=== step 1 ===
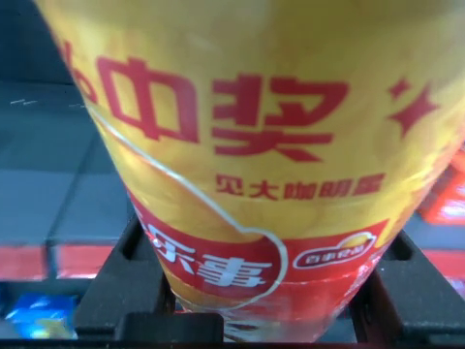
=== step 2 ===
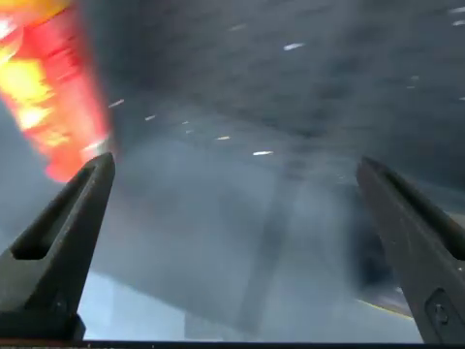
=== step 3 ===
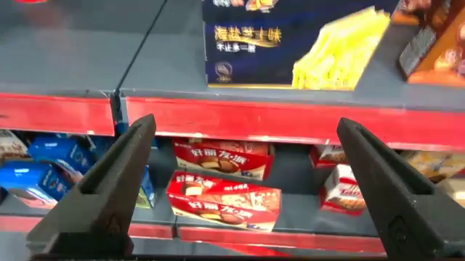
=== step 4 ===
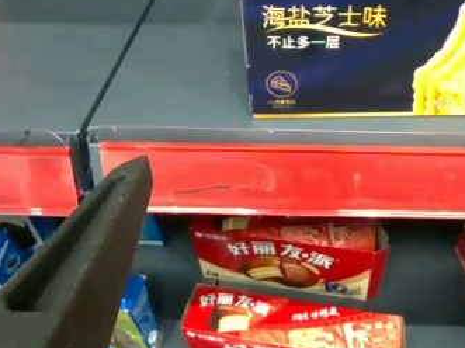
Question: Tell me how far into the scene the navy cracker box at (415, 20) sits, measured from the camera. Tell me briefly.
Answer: It's roughly 8.4 in from the lens.

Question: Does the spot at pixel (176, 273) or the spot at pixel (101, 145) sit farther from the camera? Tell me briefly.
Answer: That's the spot at pixel (176, 273).

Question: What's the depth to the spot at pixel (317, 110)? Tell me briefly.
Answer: It's 10.1 in away.

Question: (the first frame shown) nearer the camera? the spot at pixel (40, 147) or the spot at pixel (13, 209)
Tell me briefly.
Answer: The spot at pixel (13, 209) is nearer the lens.

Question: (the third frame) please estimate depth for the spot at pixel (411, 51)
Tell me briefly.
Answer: The spot at pixel (411, 51) sits about 10.6 in away.

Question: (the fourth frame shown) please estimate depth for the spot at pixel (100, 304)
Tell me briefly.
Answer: 3.6 in, roughly.

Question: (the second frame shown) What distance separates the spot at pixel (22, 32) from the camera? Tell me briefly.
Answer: Depth: 8.0 in.

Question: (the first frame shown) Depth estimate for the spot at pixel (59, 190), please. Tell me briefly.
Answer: It's 17.5 in away.

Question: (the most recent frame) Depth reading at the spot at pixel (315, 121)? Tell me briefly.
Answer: Estimated at 10.1 in.

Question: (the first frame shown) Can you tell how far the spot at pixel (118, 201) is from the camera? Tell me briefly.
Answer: Maybe 17.3 in.

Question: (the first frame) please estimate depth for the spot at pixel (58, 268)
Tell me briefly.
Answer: The spot at pixel (58, 268) sits about 15.4 in away.

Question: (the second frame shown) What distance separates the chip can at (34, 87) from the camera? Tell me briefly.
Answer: 9.2 in, roughly.

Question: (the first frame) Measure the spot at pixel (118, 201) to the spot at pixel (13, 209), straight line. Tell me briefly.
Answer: Roughly 5.1 in.

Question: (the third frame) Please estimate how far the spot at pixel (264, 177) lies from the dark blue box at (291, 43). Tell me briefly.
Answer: It comes to 18.8 in.

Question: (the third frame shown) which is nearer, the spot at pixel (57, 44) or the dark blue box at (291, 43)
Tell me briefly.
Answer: Pretty sure it's the dark blue box at (291, 43).

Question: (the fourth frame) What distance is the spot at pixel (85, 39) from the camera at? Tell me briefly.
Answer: Maybe 13.8 in.

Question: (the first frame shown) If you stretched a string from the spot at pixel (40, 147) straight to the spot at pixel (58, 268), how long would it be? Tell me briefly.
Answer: Straight line: 8.8 in.

